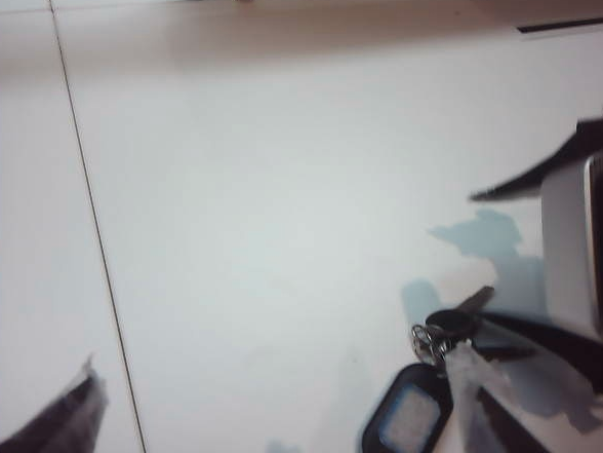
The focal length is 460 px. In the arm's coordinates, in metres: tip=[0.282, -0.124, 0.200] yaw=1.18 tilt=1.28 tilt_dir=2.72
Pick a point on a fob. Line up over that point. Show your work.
Fob: at (408, 422)
Spot straight below the gripper: below the image
Offset right in the image ≈ 0.071 m
Offset up in the image ≈ 0.052 m
Image right, in the arm's axes = (cos(yaw), sin(yaw)) = (cos(1.18), sin(1.18)) = (0.381, 0.925)
Image up, in the arm's axes = (-sin(yaw), cos(yaw)) = (-0.925, 0.381)
Move = offset right * image right + offset up * image up = 0.071 * (0.381, 0.925) + 0.052 * (-0.925, 0.381) = (-0.021, 0.085) m
New position = tip + move = (0.282, -0.124) + (-0.021, 0.085) = (0.261, -0.039) m
Length of the move = sqrt((-0.021)^2 + 0.085^2) = 0.088 m
Already lined up (within 0.02 m)? 0.088 >= 0.02, so no
